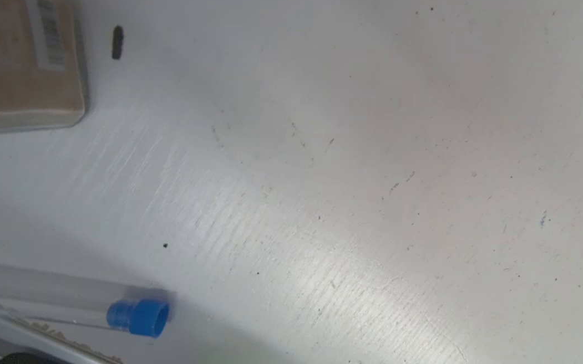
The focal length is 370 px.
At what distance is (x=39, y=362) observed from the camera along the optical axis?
0.225 meters

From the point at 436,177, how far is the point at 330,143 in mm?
59

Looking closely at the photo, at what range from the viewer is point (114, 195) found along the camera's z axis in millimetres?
207

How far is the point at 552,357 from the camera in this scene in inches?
8.03

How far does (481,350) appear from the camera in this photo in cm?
20.7

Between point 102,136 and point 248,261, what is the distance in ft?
0.267

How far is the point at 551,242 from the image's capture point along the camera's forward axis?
19.1 cm

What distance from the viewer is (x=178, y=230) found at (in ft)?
0.682

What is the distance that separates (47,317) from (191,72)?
0.432ft

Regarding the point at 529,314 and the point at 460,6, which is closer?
the point at 460,6

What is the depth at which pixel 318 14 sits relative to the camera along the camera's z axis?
184mm

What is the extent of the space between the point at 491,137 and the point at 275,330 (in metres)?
0.157

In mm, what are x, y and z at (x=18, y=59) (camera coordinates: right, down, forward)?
(-79, -34, 153)

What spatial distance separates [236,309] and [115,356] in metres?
0.063

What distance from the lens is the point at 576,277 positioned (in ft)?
0.632

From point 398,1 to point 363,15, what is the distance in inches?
0.72

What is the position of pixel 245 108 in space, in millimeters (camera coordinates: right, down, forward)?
(-18, -31, 195)

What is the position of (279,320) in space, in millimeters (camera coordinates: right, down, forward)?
(-5, 73, 214)

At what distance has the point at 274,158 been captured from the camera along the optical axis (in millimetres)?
198

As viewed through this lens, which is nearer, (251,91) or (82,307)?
(251,91)

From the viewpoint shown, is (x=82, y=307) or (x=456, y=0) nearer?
(x=456, y=0)
